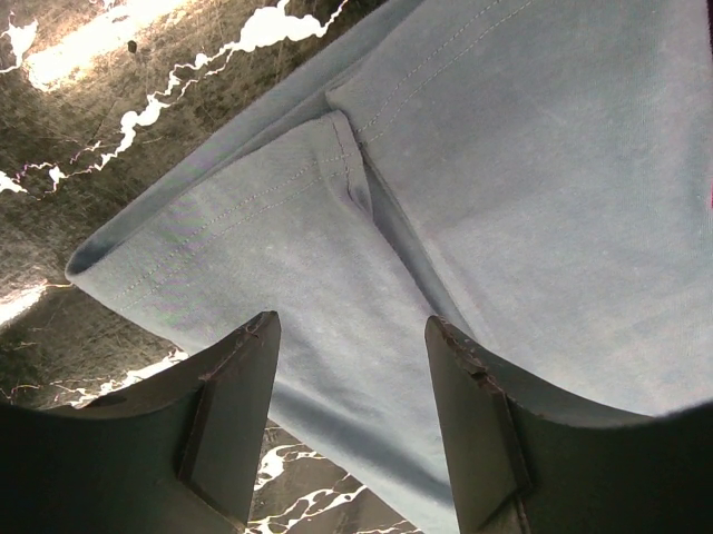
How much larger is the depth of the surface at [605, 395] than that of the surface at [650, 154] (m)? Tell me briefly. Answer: That's about 0.081 meters.
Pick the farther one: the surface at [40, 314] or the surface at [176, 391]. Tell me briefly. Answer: the surface at [40, 314]
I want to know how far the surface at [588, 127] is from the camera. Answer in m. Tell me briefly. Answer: Somewhere near 0.167 meters.
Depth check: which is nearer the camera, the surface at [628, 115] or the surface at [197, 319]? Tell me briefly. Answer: The surface at [628, 115] sits closer.
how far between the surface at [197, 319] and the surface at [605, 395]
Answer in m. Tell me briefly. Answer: It's about 0.234 meters.
